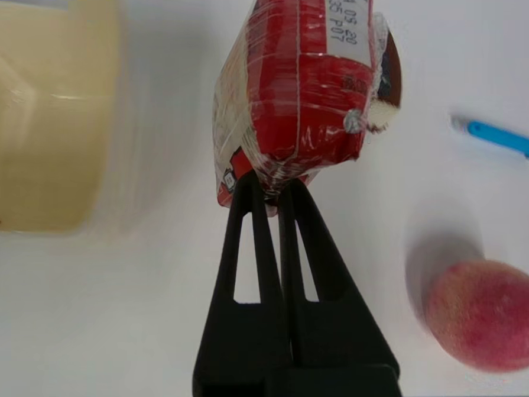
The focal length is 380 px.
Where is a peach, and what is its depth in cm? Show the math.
Position in the image: (496, 318)
Edges: (470, 365), (518, 270)
Span in pixels = sqrt((518 - 470)**2 + (365 - 270)**2) = 106 px
Real span ~ 7.0 cm
Depth = focal length * real span / span in pixels = 380 * 7.0 / 106 = 25.1 cm
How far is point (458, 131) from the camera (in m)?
0.336
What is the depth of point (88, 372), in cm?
24.2
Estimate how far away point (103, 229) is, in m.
0.263
